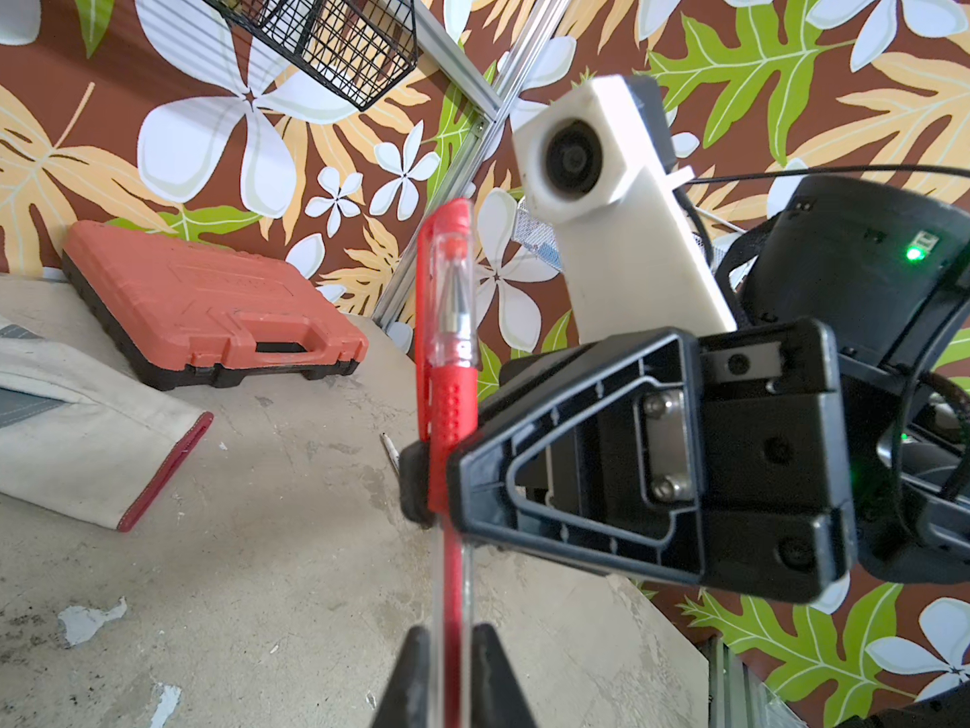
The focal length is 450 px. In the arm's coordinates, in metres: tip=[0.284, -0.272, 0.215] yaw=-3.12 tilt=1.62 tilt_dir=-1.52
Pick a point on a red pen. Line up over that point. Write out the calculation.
Red pen: at (446, 247)
Going straight down, the gripper lands at: (450, 653)
Gap right in the image ≈ -0.039 m
Gap up in the image ≈ 0.031 m
Image right, in the arm's axes = (cos(yaw), sin(yaw)) = (cos(-3.12), sin(-3.12)) = (-1.000, -0.022)
Image up, in the arm's axes = (-sin(yaw), cos(yaw)) = (0.022, -1.000)
Move = gap right × image right + gap up × image up = -0.039 × (-1.000, -0.022) + 0.031 × (0.022, -1.000) = (0.040, -0.030) m
Target = tip + move = (0.284, -0.272) + (0.040, -0.030) = (0.324, -0.302) m
Length of the move = √(0.040² + (-0.030)²) = 0.050 m
Lined up before moving (within 0.02 m)? 0.050 ≥ 0.02, so no
